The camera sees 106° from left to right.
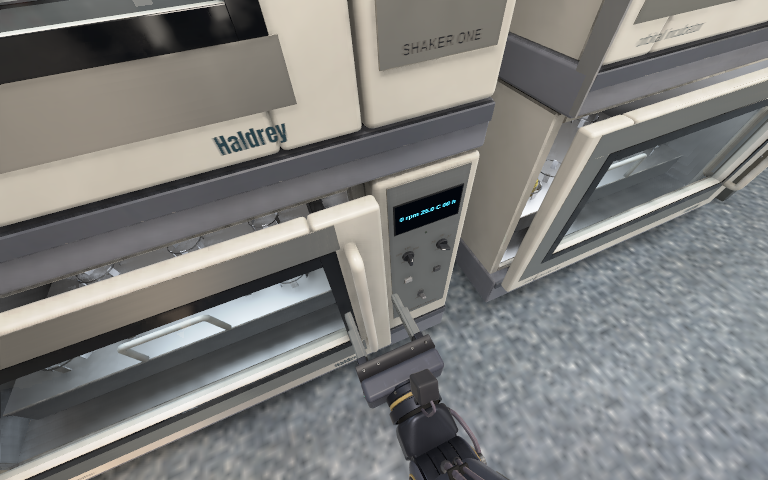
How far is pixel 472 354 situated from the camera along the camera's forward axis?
1.024 meters

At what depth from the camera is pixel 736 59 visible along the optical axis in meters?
0.630

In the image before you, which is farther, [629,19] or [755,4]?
[755,4]

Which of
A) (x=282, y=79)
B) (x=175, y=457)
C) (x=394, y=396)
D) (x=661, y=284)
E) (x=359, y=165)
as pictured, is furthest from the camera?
(x=661, y=284)

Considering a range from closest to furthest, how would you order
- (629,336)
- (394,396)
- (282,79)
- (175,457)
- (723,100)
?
(282,79)
(394,396)
(723,100)
(175,457)
(629,336)

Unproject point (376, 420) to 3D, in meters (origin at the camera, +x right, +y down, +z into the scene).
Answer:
(-0.023, 0.562, 0.912)

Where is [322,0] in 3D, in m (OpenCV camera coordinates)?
(-0.058, -0.227, 0.278)

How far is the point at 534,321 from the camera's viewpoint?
1.088 meters

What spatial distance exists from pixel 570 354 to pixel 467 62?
3.388ft

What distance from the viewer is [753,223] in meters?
1.327

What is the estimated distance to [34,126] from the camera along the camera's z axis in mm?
260

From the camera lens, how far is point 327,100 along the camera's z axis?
1.134 feet

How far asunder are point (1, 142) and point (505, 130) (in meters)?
0.813

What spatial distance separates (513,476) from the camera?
81.1 centimetres

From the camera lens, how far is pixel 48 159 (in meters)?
0.280

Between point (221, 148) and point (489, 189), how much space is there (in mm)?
730

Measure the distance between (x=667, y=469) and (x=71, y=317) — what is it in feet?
4.448

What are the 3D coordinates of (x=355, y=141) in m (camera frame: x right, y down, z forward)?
(-0.039, -0.134, 0.397)

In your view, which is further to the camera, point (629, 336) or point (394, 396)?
point (629, 336)

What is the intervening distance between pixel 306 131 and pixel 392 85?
121 mm

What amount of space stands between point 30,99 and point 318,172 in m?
0.267

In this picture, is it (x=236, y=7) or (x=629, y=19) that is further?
(x=629, y=19)

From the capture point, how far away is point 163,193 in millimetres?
346
